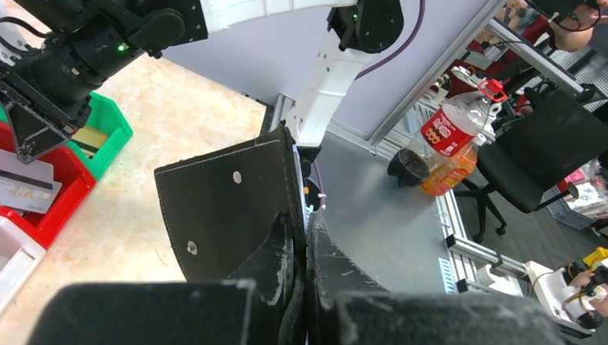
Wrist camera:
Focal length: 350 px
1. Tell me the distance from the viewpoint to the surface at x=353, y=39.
443 millimetres.
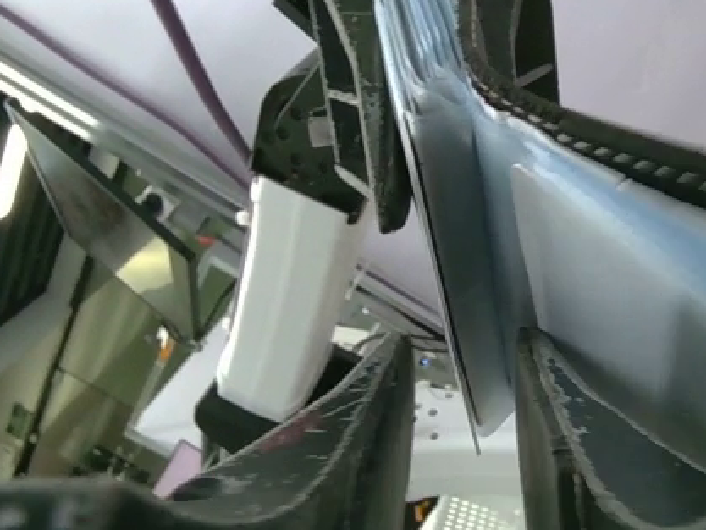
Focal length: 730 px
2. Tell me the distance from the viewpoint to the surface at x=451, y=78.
137 millimetres.
